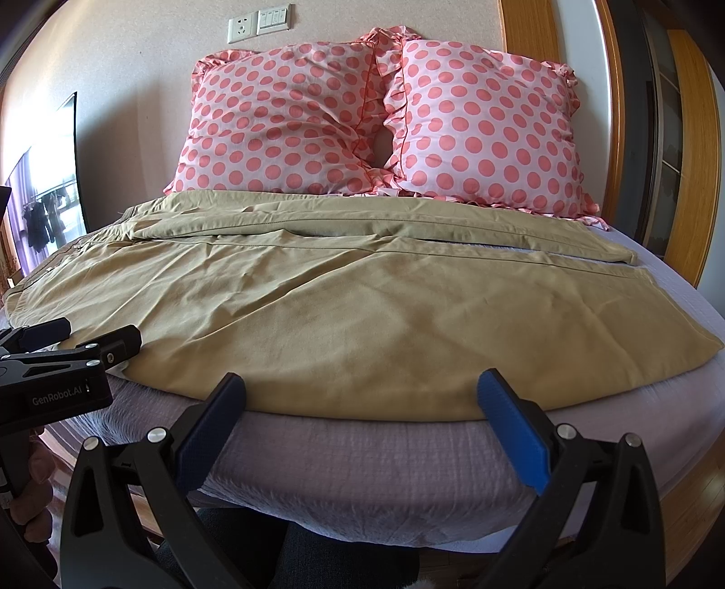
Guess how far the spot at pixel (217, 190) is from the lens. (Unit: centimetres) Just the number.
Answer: 44.3
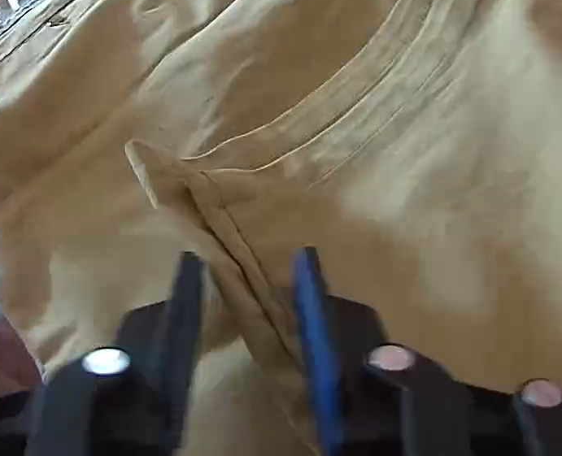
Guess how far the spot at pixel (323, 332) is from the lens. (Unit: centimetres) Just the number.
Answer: 9.2
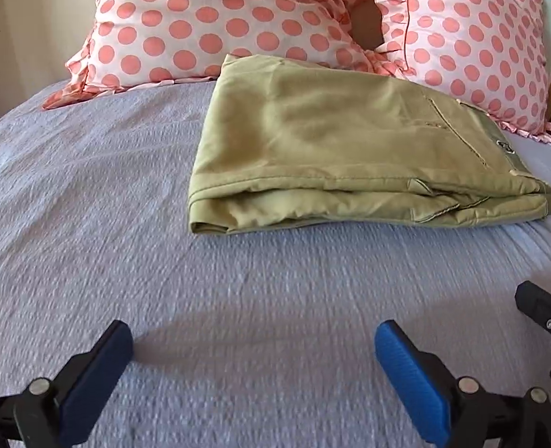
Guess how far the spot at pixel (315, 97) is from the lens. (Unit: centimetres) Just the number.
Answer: 25.0
